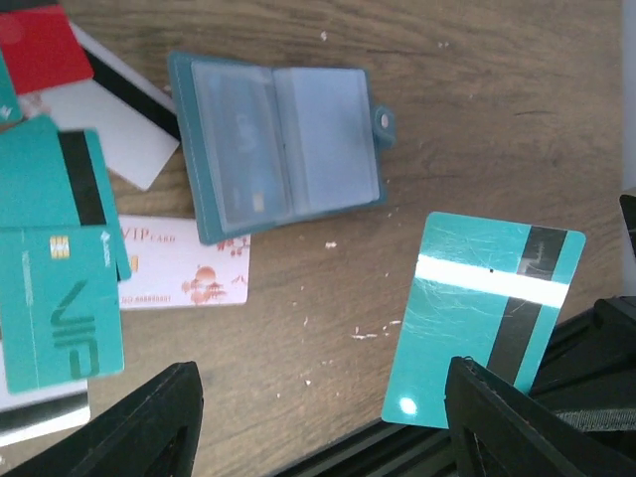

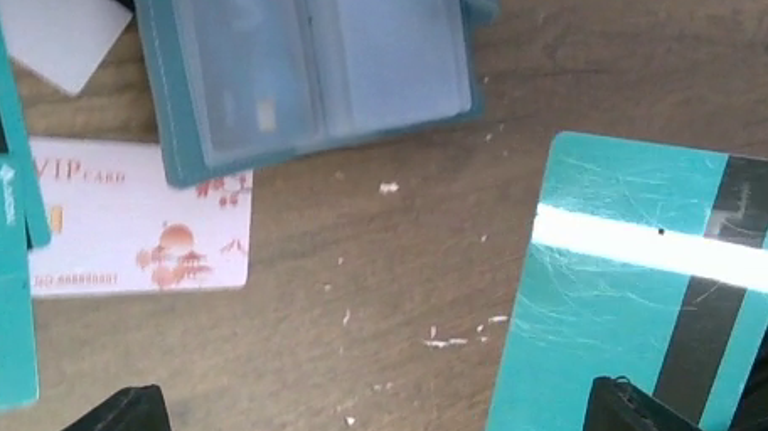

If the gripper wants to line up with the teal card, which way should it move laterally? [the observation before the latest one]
Right.
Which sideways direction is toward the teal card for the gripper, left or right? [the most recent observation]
Right.
